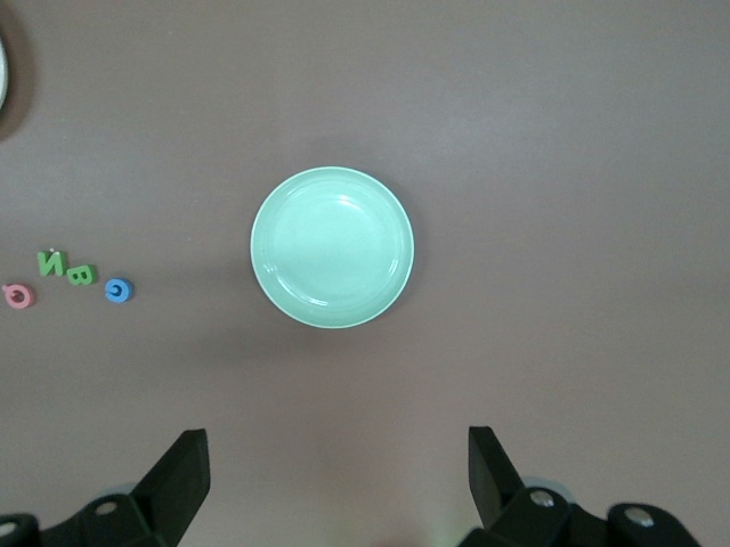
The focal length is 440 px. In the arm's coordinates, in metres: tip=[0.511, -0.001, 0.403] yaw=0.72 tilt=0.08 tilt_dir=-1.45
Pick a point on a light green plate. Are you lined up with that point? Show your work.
Light green plate: pixel (332, 246)
Where the gripper would land: (369, 265)
Offset right in the picture ~ -0.046 m
Offset up in the picture ~ 0.025 m
Picture right, in the arm's axes = (cos(yaw), sin(yaw)) = (cos(0.72), sin(0.72)) = (0.752, 0.659)
Picture up, in the arm's axes = (-sin(yaw), cos(yaw)) = (-0.659, 0.752)
Move = offset right * picture right + offset up * picture up = -0.046 * (0.752, 0.659) + 0.025 * (-0.659, 0.752) = (-0.051, -0.012) m
Target = tip + move = (0.511, -0.001) + (-0.051, -0.012) = (0.460, -0.013) m
Distance to move = sqrt((-0.051)**2 + (-0.012)**2) = 0.052 m
Lined up (within 0.02 m)? 0.052 >= 0.02, so no
